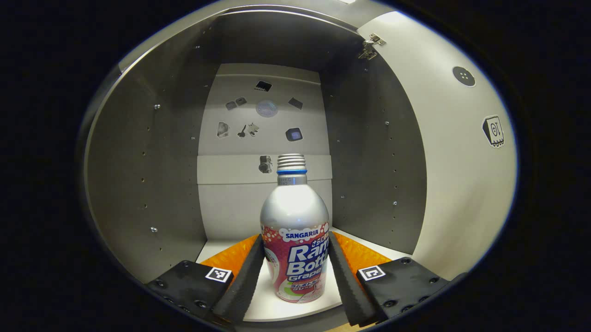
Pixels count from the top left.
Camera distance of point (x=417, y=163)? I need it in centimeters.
Close to 17.4 centimeters.

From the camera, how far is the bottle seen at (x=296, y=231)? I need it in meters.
Its depth is about 0.098 meters.

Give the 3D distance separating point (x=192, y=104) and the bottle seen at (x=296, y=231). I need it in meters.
It's about 0.337 meters.

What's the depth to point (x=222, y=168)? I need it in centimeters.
Roughly 32.5 centimeters from the viewpoint.

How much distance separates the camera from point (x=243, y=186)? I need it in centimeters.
Roughly 33.7 centimeters.

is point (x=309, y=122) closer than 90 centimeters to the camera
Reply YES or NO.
YES

